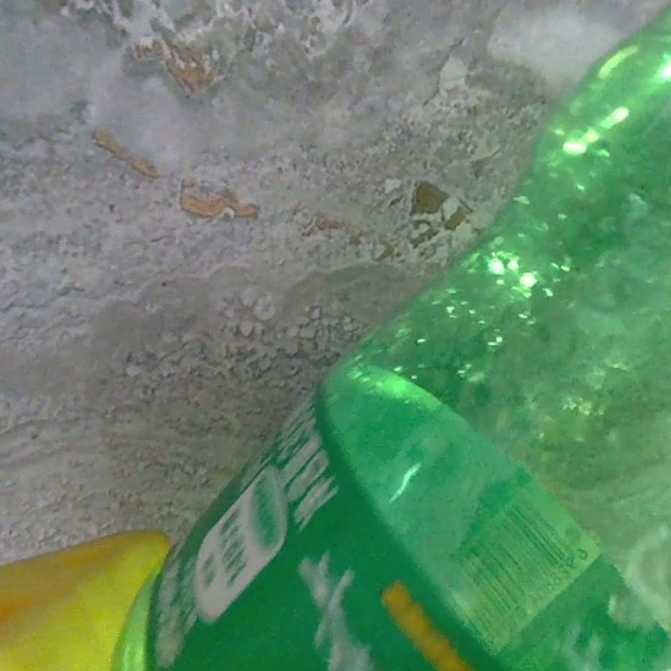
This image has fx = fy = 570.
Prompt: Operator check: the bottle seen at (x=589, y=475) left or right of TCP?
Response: right

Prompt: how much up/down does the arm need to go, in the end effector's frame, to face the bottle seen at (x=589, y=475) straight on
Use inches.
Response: 0.3 up

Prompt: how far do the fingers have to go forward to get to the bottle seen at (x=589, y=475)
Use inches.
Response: 0.5

